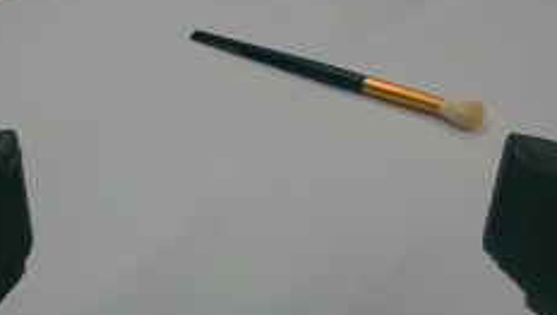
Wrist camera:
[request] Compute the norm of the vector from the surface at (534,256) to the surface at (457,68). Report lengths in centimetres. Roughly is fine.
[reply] About 19 cm.
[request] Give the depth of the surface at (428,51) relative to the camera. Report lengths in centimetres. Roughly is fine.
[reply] The camera is 28 cm from the surface at (428,51).
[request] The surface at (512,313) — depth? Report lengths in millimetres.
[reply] It's about 167 mm away.
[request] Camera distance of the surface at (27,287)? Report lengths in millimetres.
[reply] It's roughly 181 mm from the lens.
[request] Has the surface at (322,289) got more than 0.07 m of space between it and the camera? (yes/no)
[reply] Yes.
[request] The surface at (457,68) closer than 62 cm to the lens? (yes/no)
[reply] Yes.
